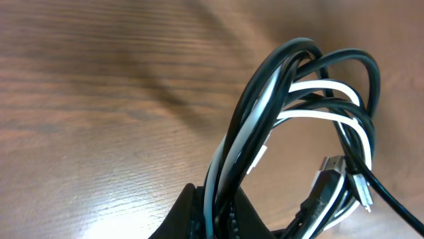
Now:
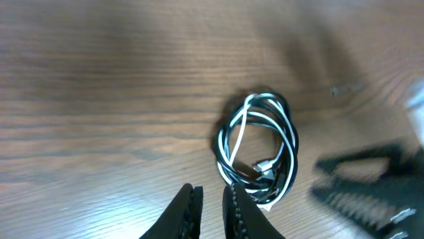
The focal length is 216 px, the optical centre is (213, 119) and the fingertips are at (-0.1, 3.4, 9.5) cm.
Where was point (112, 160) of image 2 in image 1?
[108, 118]
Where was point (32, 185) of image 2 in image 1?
[36, 134]
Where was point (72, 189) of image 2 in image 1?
[71, 141]
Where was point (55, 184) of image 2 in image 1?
[56, 134]
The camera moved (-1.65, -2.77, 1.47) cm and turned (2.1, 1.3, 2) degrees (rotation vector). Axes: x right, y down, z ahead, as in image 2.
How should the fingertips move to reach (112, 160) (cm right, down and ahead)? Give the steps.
Match in image 1: (108, 118)
Lens distortion: small
With the camera's turn undone = (108, 118) rotated by (-2.1, -1.3, -2) degrees = (102, 130)
Parallax in y = 130 - 160 = -30 px
Pixels from centre = 130 - 119 = 11 px
Depth = (focal length × move down - pixels from centre × move ahead) / parallax = (216 × (-2.77) - 11 × 1.47) / (-30) = (-598.32 - 16.17) / (-30) = -614.49 / (-30) = 20.5 cm
Right of the camera = (x - centre x) × depth / focal length = (112 - 213) × 20.5 / 216 = -9.6 cm
Down from the camera = (y - centre y) × depth / focal length = (160 - 119) × 20.5 / 216 = 3.9 cm
Offset = (right, down, depth) - fingertips = (-9.6, 3.9, 20.5) - (-0.1, 3.4, 9.5) = (-9.5, 0.5, 11.0) cm
Between the fingers? no
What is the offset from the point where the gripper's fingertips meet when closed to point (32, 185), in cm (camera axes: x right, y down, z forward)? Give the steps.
Match in image 1: (36, 134)
Lens distortion: small
With the camera's turn undone = (36, 134) rotated by (-2.1, -1.3, -2) degrees = (28, 149)
Parallax in y = 149 - 185 = -36 px
Pixels from centre = 149 - 119 = 30 px
Depth = (focal length × move down - pixels from centre × move ahead) / parallax = (216 × (-2.77) - 30 × 1.47) / (-36) = (-598.32 - 44.1) / (-36) = -642.42 / (-36) = 17.8 cm
Right of the camera ≈ -15.1 cm
Down from the camera ≈ 5.5 cm
Offset = (right, down, depth) - fingertips = (-15.1, 5.5, 17.8) - (-0.1, 3.4, 9.5) = (-15.0, 2.1, 8.3) cm
Between the fingers? no
